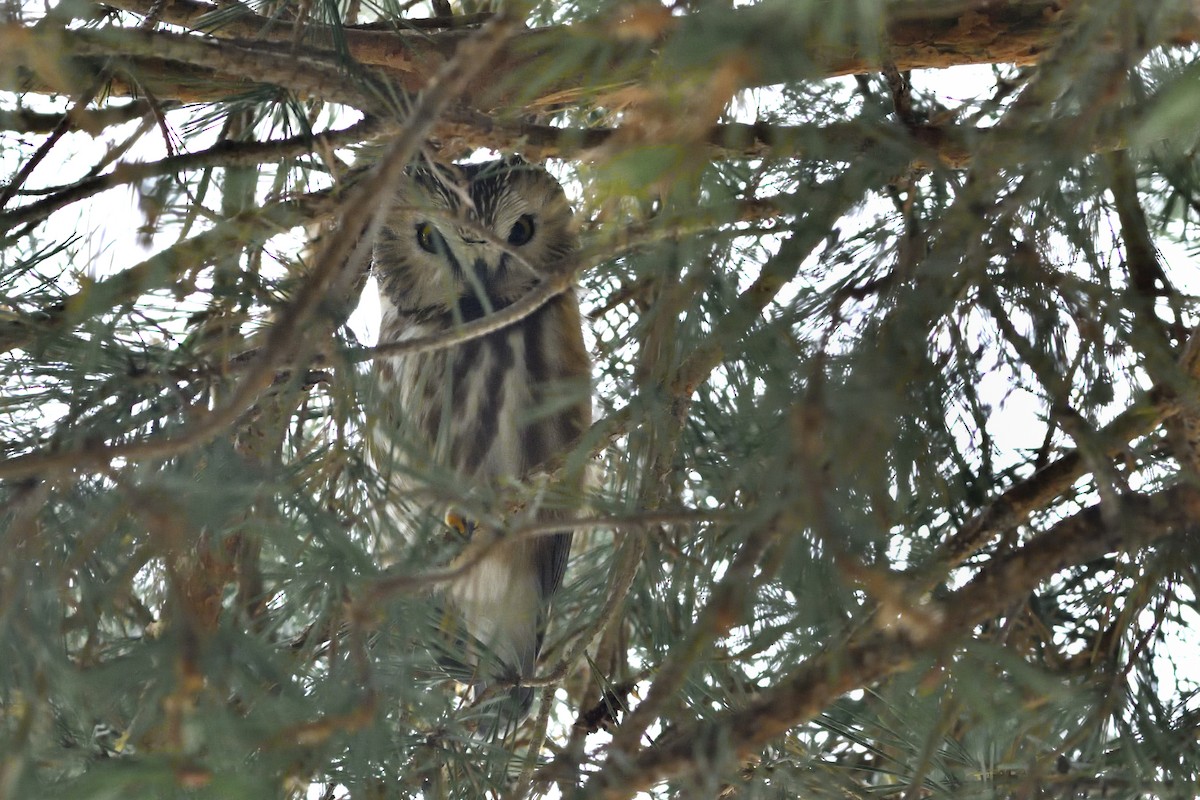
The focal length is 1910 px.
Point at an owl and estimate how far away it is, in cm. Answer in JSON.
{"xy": [482, 379], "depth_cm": 65.8}
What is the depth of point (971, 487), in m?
0.470
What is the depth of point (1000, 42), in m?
0.486
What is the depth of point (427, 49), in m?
0.514
